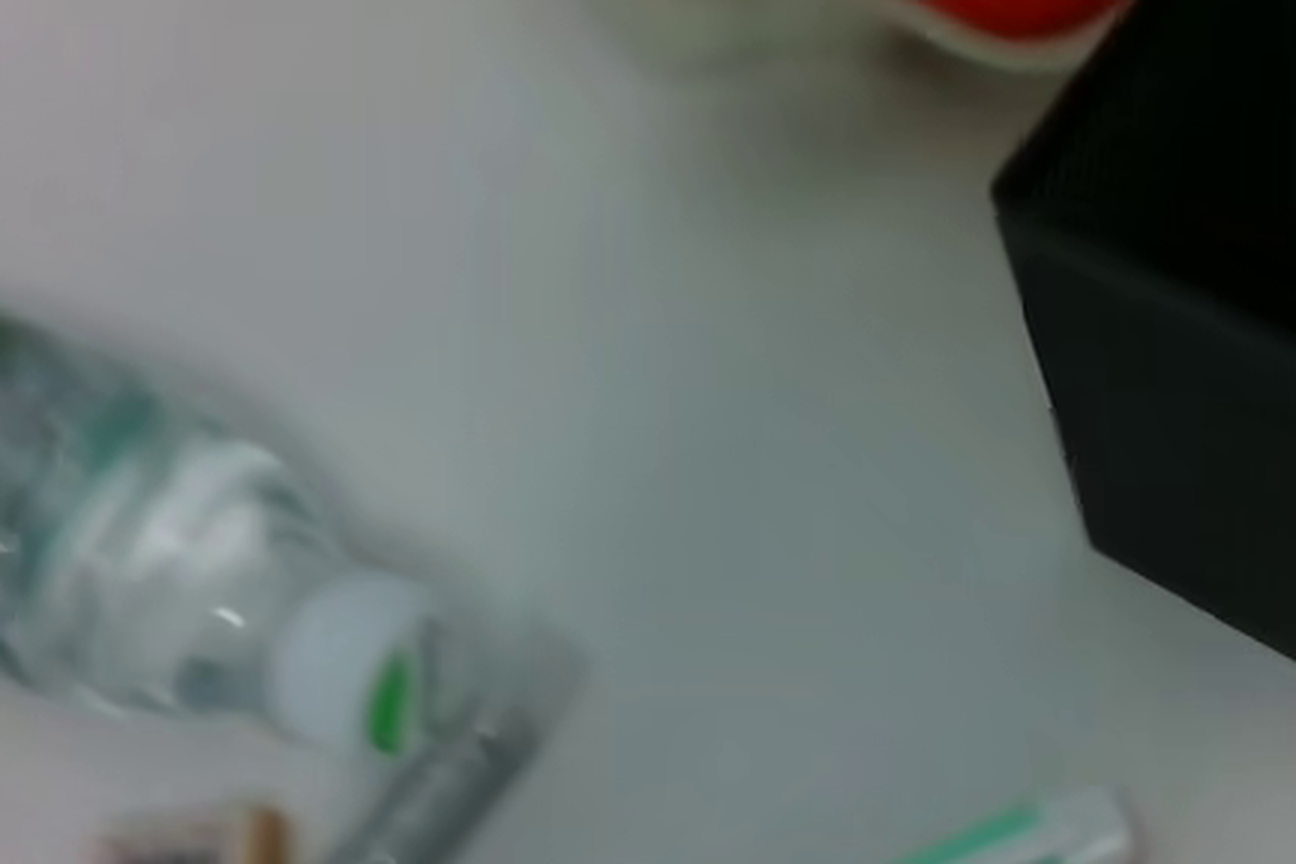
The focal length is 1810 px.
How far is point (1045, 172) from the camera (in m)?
0.23
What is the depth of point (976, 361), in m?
0.33
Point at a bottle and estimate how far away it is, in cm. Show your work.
Position in the image: (106, 550)
Edge pixels: (61, 693), (200, 414)
Span in the image = √((200 − 61)² + (693 − 414)²) = 312 px
True span ≈ 5.2 cm
Depth = focal length × true span ÷ span in the image = 1810 × 5.2 ÷ 312 = 30.2 cm
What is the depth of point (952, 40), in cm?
30.9
